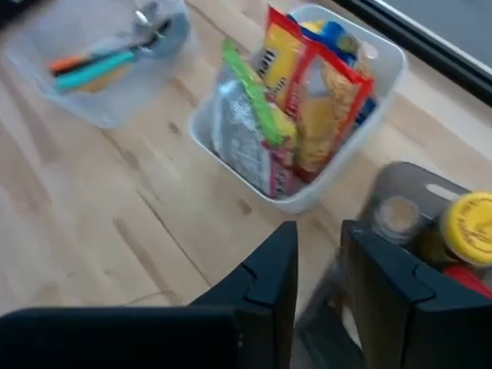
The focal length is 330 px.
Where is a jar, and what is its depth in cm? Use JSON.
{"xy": [476, 237], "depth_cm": 22.2}
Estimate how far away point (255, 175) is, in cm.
31.3
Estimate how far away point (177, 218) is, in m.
0.383
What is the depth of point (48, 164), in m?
0.433
